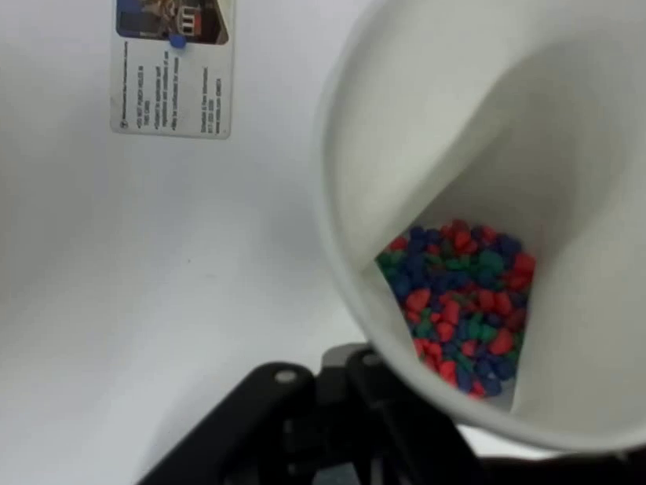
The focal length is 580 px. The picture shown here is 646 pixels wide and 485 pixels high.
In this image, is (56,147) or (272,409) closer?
(272,409)

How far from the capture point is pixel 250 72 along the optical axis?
10.63 inches

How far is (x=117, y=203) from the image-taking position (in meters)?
0.27

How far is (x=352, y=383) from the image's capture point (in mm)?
114

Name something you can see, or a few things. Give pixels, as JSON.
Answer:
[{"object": "tapered white paper cup", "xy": [550, 204]}]

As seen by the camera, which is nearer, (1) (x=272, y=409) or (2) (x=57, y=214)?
(1) (x=272, y=409)

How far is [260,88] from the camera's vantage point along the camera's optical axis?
270 mm

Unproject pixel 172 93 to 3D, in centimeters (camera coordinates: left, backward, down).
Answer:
(6.8, -26.9, -6.8)

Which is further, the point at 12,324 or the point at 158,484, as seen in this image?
the point at 12,324

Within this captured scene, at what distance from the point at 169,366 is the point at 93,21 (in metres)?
0.16

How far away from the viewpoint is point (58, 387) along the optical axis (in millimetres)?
268

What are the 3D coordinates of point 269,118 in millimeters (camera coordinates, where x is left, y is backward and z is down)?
(24, -270, -57)

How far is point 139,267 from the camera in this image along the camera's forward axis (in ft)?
0.88

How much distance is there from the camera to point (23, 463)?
269 mm

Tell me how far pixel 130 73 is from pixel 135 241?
7.6 cm

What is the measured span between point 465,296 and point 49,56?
214 millimetres

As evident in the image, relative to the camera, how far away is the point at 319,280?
272 mm

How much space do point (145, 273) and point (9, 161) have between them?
7.7 cm
